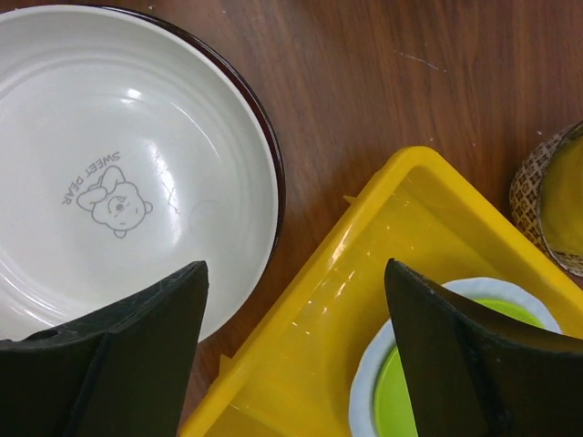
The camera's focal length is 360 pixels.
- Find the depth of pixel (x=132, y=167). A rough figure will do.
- 21 centimetres
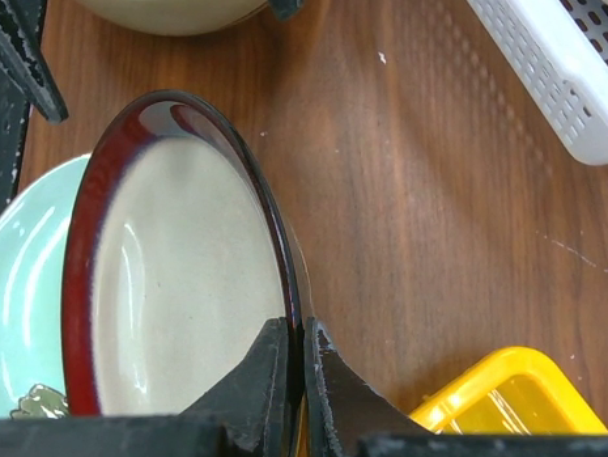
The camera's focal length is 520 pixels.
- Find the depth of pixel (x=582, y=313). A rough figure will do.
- 28 centimetres
